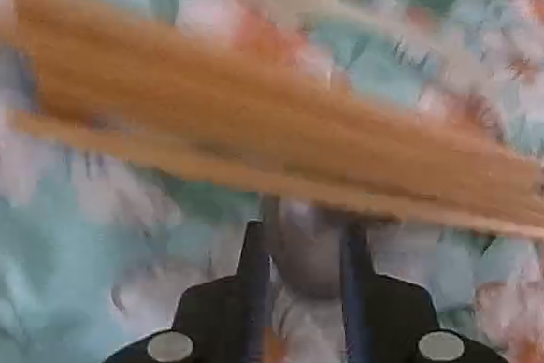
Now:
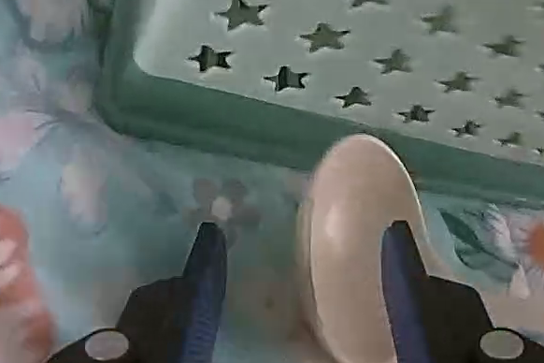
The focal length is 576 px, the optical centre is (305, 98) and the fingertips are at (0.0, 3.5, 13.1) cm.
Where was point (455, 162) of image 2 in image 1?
out of view
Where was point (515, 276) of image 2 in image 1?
[395, 40]
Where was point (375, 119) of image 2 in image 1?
out of view
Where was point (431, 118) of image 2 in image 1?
out of view
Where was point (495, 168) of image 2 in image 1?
out of view
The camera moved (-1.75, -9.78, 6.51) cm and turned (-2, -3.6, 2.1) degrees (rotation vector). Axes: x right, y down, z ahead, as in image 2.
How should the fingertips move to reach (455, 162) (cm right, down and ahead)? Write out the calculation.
Same point in image 1: out of view, so can't triangulate
Depth ≈ 15.6 cm
Right of the camera ≈ 4.2 cm
Down from the camera ≈ 1.8 cm
From the fingertips = (right, down, depth) - fingertips = (4.2, 1.8, 15.6) - (0.0, 3.5, 13.1) = (4.2, -1.7, 2.5) cm
Is that point where the fingertips would close? no
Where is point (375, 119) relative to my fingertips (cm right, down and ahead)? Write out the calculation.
Same point in image 1: out of view, so can't triangulate
Depth ≈ 13.6 cm
Right of the camera = (x - centre x) · depth / focal length = (375 - 305) · 13.6 / 576 = 1.7 cm
Down from the camera = (y - centre y) · depth / focal length = (119 - 98) · 13.6 / 576 = 0.5 cm
From the fingertips = (right, down, depth) - fingertips = (1.7, 0.5, 13.6) - (0.0, 3.5, 13.1) = (1.7, -3.0, 0.5) cm
Is that point where the fingertips would close? no
